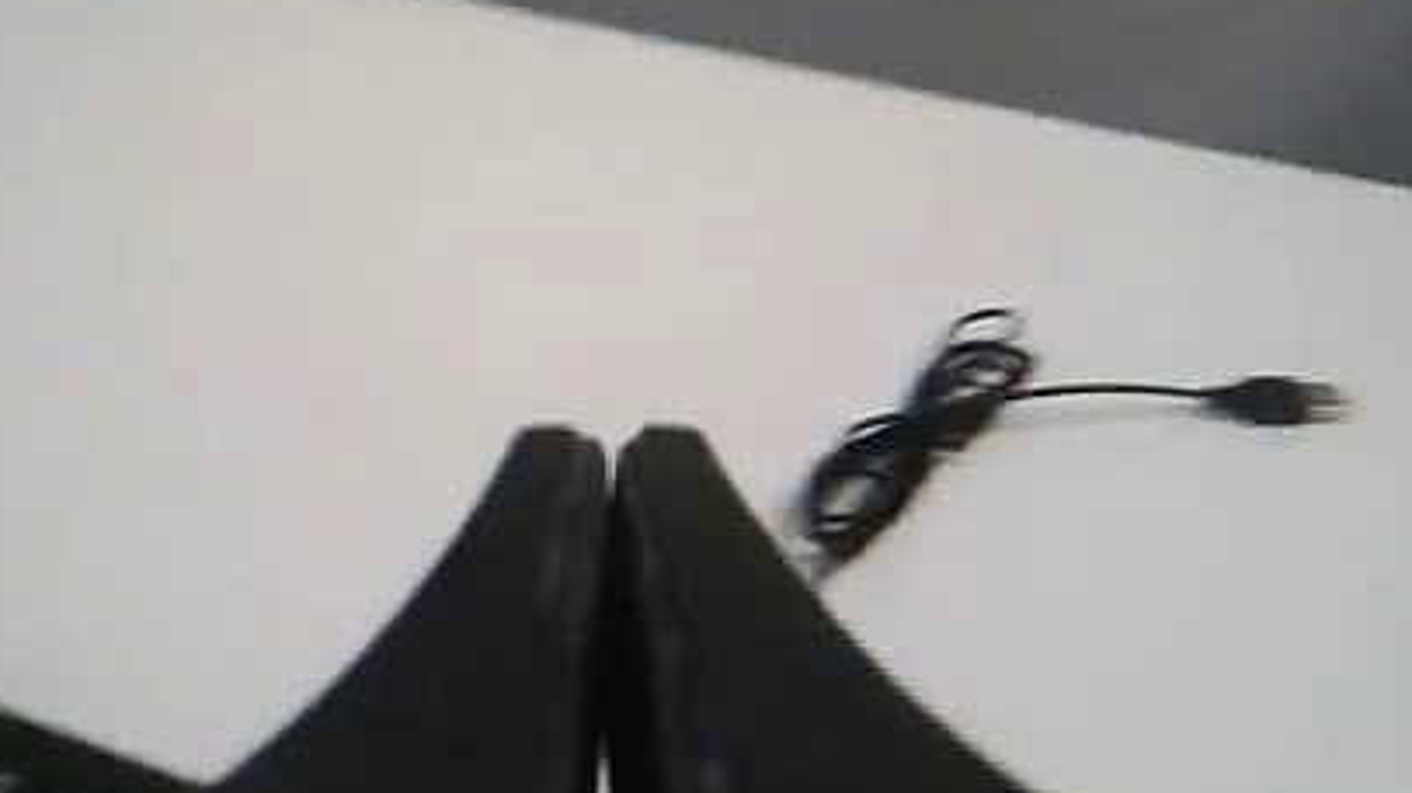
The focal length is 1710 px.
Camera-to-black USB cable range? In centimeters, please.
53 centimetres
